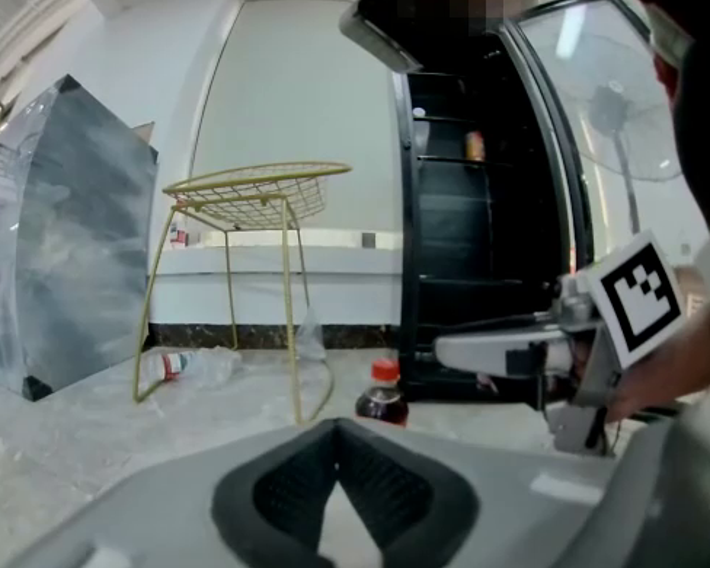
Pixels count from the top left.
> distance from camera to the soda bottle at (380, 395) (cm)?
20.6
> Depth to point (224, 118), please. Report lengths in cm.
94.9
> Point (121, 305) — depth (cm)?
47.8
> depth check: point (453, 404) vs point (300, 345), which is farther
point (300, 345)
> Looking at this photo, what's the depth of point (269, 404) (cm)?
36.7
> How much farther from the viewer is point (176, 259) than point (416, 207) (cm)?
24.6
